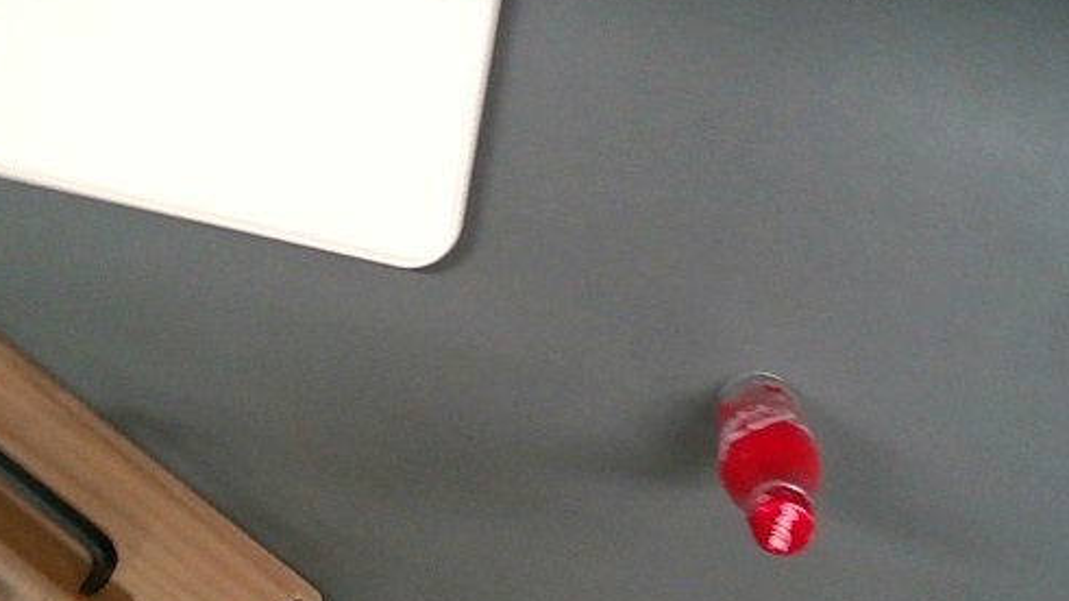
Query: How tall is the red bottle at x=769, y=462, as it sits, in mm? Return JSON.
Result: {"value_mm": 190}
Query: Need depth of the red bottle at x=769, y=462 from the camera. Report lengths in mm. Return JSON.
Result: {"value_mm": 398}
